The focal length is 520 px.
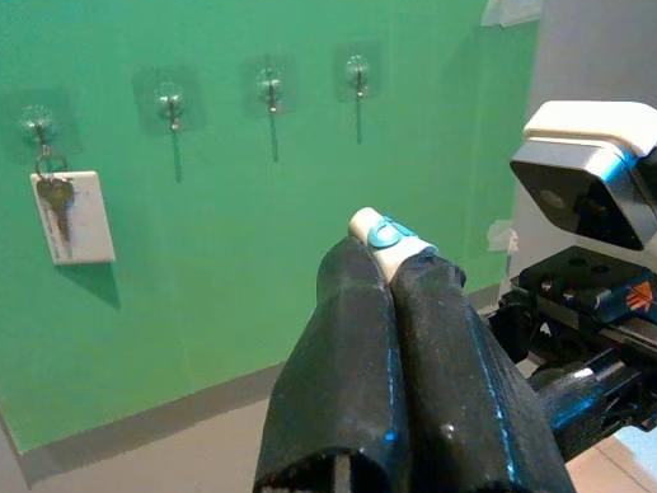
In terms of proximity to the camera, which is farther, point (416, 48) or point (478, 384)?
point (416, 48)

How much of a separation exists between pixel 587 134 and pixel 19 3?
0.382 m

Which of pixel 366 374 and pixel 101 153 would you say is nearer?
pixel 366 374

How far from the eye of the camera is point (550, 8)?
586 millimetres

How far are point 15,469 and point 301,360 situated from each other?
1.890ft

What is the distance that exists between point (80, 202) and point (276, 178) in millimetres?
174

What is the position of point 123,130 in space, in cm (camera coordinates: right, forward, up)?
(-16.6, 42.1, 9.5)

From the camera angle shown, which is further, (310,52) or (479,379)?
(310,52)

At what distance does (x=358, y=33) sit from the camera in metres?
0.485

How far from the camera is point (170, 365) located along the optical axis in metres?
0.534

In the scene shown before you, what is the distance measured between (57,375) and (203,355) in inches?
5.29

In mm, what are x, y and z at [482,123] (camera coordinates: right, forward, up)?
(182, 604, 145)

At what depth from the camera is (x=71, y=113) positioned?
39.9cm

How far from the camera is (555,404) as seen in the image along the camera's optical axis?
0.476ft

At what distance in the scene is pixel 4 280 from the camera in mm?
427

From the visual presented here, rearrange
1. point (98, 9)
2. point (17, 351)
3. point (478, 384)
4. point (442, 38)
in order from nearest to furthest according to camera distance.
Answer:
point (478, 384), point (98, 9), point (17, 351), point (442, 38)

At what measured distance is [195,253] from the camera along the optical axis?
1.622 ft

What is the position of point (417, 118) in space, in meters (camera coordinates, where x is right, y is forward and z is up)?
(0.097, 0.557, 0.139)

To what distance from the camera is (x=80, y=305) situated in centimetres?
46.3

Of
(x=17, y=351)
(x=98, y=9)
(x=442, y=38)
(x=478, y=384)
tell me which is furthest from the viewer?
(x=442, y=38)

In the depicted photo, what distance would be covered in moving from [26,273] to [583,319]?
16.72 inches

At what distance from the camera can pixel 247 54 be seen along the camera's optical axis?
1.456 feet

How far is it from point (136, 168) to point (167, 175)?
0.085 feet
